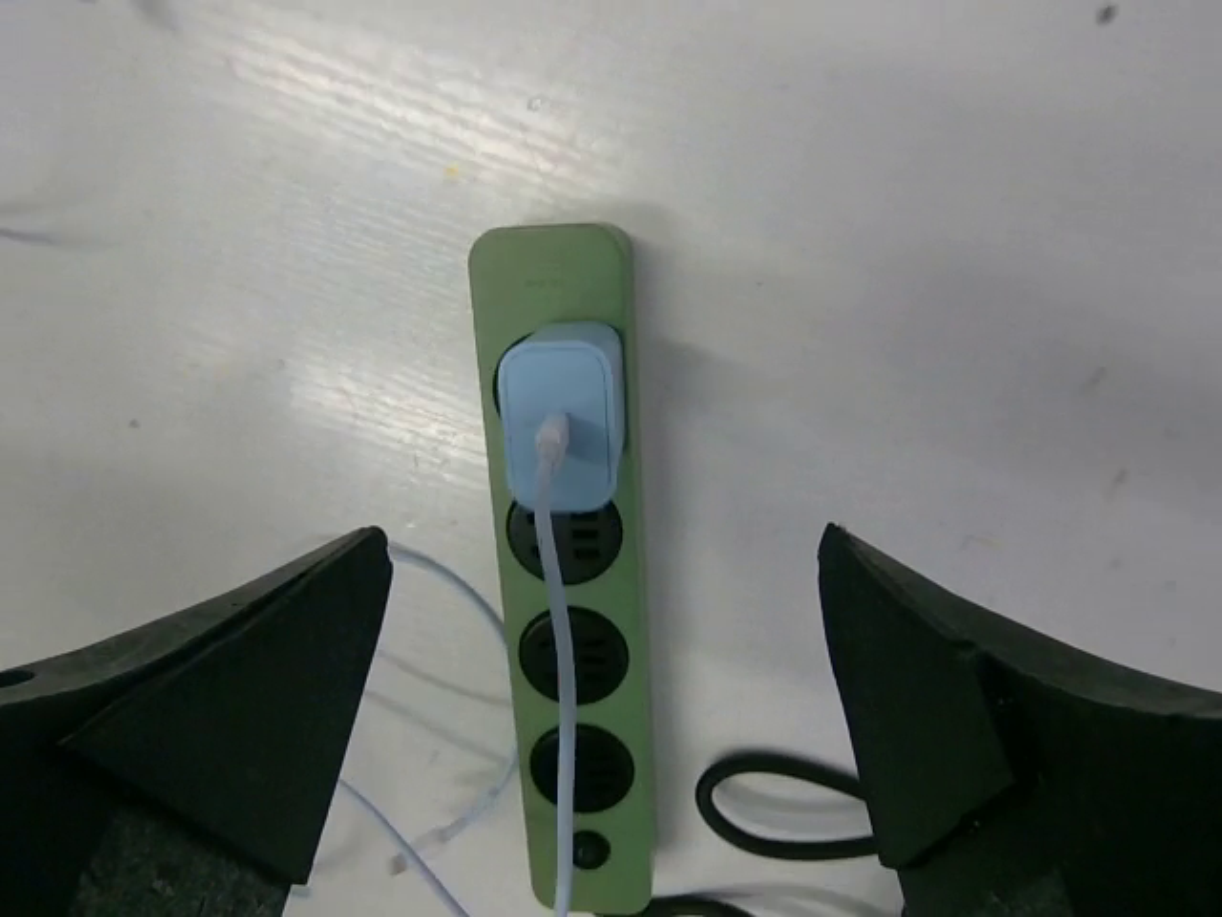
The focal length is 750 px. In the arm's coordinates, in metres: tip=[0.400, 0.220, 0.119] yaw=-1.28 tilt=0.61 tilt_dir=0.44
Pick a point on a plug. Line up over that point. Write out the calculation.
Plug: at (560, 421)
Going straight down, the gripper lands at: (637, 448)
Offset right in the picture ≈ -0.013 m
Offset up in the picture ≈ 0.019 m
Picture right, in the arm's axes = (cos(yaw), sin(yaw)) = (cos(-1.28), sin(-1.28)) = (0.287, -0.958)
Picture up, in the arm's axes = (-sin(yaw), cos(yaw)) = (0.958, 0.287)
Move = offset right · picture right + offset up · picture up = -0.013 · (0.287, -0.958) + 0.019 · (0.958, 0.287) = (0.014, 0.018) m
Goal = tip + move = (0.400, 0.220) + (0.014, 0.018) = (0.414, 0.238) m
Length of the move = √(0.014² + 0.018²) = 0.023 m
Lined up already (within 0.02 m)? 0.023 ≥ 0.02, so no
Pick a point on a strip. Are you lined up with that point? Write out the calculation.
Strip: at (564, 268)
Going straight down, the gripper lands at: (637, 448)
Offset right in the picture ≈ -0.020 m
Offset up in the picture ≈ 0.052 m
Picture right, in the arm's axes = (cos(yaw), sin(yaw)) = (cos(-1.28), sin(-1.28)) = (0.287, -0.958)
Picture up, in the arm's axes = (-sin(yaw), cos(yaw)) = (0.958, 0.287)
Move = offset right · picture right + offset up · picture up = -0.020 · (0.287, -0.958) + 0.052 · (0.958, 0.287) = (0.044, 0.034) m
Goal = tip + move = (0.400, 0.220) + (0.044, 0.034) = (0.444, 0.254) m
Length of the move = √(0.044² + 0.034²) = 0.056 m
Lined up (within 0.02 m)? 0.056 ≥ 0.02, so no
